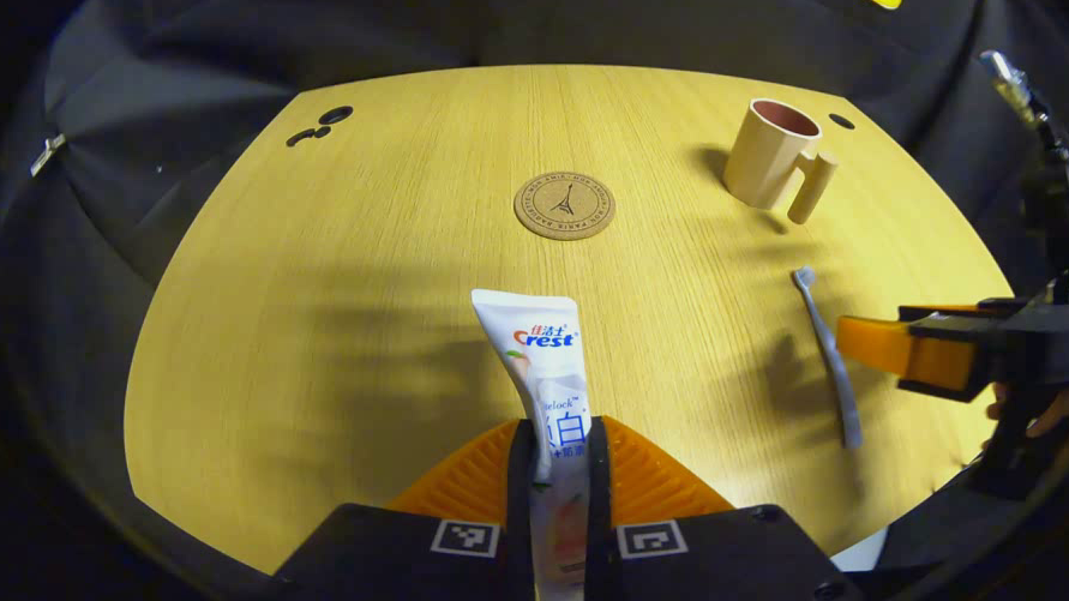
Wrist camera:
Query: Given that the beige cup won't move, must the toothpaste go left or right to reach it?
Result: right
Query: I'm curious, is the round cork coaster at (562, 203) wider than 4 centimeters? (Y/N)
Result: Y
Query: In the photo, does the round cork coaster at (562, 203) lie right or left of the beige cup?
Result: left
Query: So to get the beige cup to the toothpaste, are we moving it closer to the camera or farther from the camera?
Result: closer
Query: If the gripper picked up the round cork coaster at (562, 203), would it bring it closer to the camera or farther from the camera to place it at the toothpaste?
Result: closer
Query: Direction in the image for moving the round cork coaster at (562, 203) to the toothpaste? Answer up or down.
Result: down
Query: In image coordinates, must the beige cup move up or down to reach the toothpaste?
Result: down
